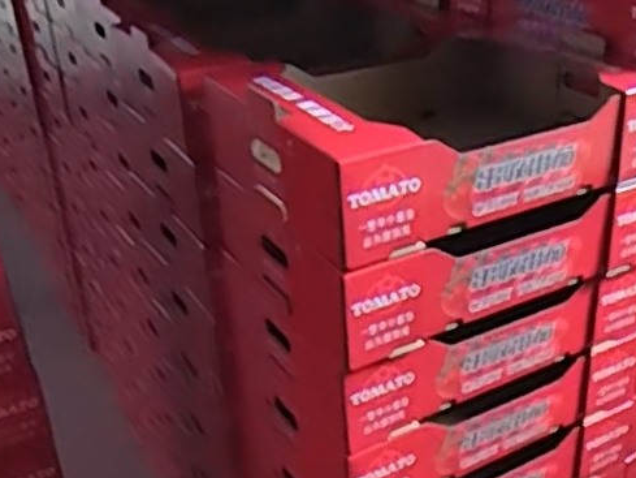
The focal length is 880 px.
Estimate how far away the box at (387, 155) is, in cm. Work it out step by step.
Endpoints: (216, 166), (621, 106)
True size ≈ 43.7 cm
Size in the image = √((621 - 216)² + (166 - 106)²) = 409 px
Distance = focal length · true size / size in the image = 880 · 43.7 / 409 = 94.0 cm
